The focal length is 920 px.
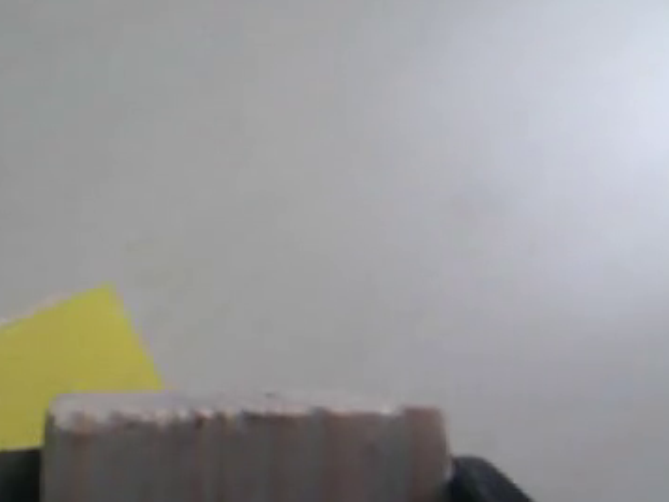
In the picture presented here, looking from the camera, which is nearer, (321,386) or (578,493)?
(321,386)

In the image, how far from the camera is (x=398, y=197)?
0.472 m

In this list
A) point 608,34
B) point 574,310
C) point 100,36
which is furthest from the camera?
point 608,34

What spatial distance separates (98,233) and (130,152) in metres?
0.042

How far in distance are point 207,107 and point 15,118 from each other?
0.090 m

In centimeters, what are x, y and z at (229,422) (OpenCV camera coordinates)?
(-1.3, 2.1, 11.1)

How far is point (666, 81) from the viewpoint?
1.950 ft

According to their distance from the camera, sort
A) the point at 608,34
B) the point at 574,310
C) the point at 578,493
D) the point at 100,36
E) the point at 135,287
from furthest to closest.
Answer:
the point at 608,34 > the point at 574,310 > the point at 578,493 > the point at 100,36 > the point at 135,287

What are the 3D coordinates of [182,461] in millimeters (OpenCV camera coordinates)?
(-18, 25, 108)

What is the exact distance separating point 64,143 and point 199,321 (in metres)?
0.097

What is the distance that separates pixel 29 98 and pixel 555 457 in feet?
0.997

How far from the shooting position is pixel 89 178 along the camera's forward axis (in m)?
0.395

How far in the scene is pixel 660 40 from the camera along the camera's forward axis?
0.604 meters

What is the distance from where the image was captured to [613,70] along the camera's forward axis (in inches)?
22.66

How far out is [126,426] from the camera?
0.107 metres

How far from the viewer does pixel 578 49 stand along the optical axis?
1.860ft

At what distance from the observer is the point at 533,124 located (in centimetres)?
53.2

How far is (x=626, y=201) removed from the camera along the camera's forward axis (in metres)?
0.547

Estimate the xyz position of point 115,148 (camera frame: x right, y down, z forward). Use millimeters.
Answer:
(-98, -46, 405)

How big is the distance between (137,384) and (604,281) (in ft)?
1.141

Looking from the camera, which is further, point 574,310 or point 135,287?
point 574,310

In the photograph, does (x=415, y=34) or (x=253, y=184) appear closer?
(x=253, y=184)

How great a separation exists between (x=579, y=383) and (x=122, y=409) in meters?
0.413
